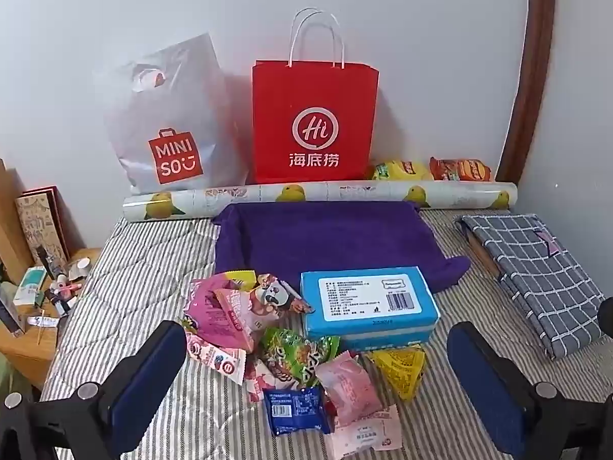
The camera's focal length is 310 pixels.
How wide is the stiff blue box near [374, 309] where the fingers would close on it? 9.9 centimeters
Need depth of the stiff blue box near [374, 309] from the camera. 34.1 centimeters
